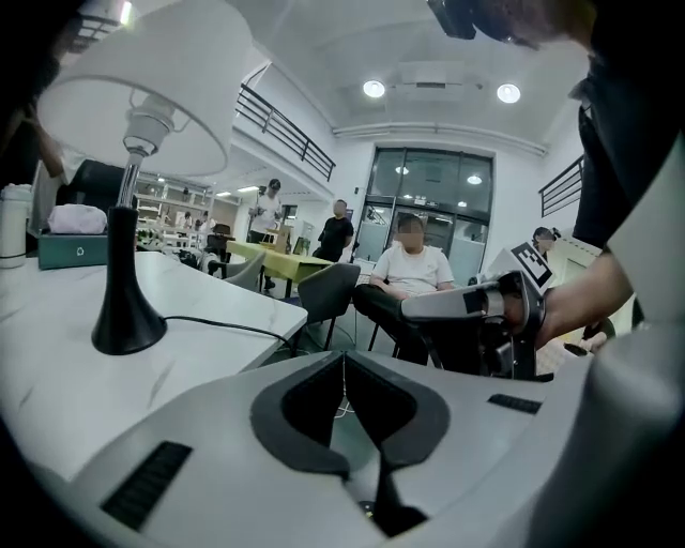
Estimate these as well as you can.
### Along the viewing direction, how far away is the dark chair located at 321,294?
0.87 metres

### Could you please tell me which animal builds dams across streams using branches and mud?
Beavers build dams across streams using branches and mud.

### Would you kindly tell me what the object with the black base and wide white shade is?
A table lamp.

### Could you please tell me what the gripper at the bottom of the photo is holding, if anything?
Nothing, it appears empty.

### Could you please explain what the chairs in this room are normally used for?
They are normally used for sitting on.

